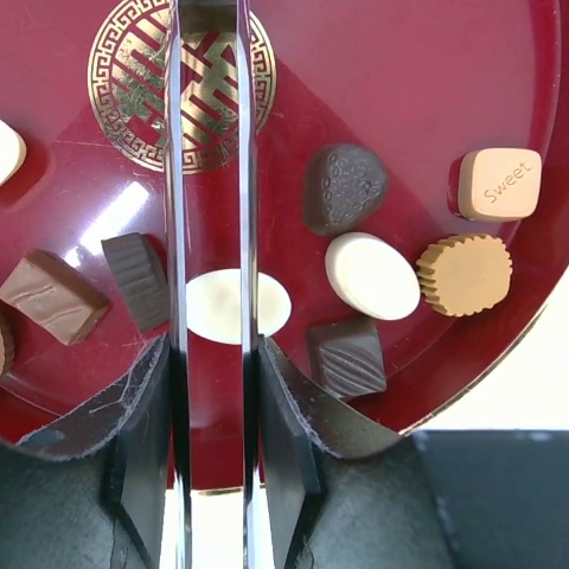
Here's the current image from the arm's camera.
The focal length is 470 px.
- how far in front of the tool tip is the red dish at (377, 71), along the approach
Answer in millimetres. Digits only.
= 91
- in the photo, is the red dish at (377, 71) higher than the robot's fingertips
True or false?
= true
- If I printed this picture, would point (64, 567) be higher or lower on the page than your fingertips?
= lower
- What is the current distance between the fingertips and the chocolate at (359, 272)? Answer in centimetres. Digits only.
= 6.0
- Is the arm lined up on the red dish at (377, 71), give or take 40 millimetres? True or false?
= false
